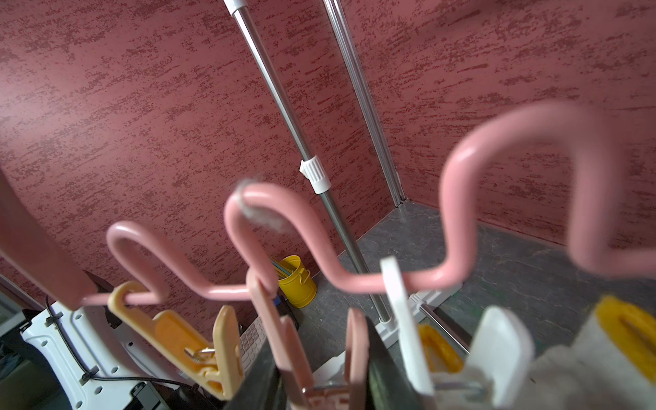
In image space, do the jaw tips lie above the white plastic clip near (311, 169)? no
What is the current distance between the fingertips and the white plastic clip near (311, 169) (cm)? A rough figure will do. 25cm
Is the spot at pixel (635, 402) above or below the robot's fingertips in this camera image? below
